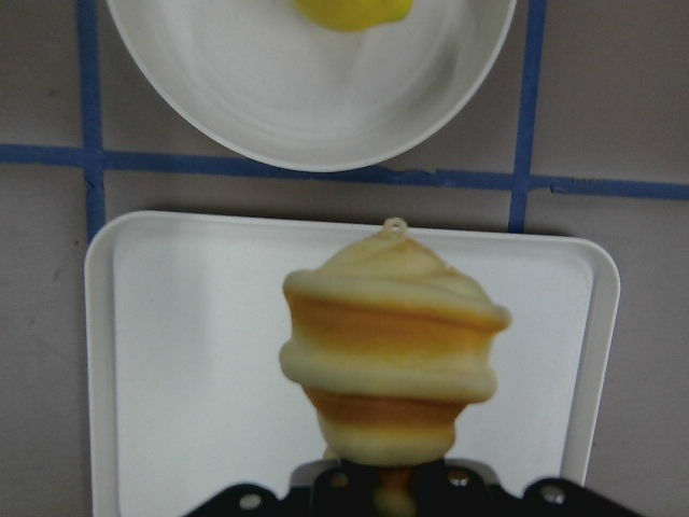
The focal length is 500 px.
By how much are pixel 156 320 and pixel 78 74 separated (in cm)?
13.7

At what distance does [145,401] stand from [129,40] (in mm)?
197

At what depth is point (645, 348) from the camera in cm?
32.4

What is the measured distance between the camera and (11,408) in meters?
0.290

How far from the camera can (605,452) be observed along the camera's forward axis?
13.28 inches

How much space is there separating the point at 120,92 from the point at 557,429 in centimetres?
33.1

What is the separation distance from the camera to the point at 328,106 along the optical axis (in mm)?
268

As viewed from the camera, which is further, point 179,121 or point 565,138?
point 565,138

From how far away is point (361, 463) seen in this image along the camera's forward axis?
11.7 cm

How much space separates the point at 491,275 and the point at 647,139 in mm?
122

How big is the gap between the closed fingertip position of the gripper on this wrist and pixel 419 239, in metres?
0.151

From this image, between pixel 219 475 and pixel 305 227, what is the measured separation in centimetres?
16.4

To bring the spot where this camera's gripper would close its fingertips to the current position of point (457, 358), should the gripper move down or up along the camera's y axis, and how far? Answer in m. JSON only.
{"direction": "up", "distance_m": 0.034}

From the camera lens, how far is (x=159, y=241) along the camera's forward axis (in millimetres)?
277

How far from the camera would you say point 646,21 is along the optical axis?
0.924 feet

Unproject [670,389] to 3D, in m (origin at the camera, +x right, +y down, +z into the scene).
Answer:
(0.215, 0.087, 0.332)

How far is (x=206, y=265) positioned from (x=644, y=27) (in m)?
0.283

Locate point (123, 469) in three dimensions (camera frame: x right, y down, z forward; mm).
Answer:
(-135, 128, 303)

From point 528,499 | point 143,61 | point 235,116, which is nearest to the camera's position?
point 528,499

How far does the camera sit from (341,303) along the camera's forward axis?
0.385 ft

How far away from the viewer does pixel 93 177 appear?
0.883 feet

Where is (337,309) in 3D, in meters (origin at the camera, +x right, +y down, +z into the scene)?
(-0.002, 0.012, 0.118)

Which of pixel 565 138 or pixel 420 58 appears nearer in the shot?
pixel 420 58

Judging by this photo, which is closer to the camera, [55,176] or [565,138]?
[55,176]

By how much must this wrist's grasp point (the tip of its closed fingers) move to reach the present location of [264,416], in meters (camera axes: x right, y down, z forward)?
(-0.062, 0.038, 0.145)

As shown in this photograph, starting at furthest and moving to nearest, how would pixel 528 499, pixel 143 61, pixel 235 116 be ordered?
1. pixel 235 116
2. pixel 143 61
3. pixel 528 499

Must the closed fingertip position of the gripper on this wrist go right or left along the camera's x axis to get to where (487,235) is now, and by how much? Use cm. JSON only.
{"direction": "right", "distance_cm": 6.7}
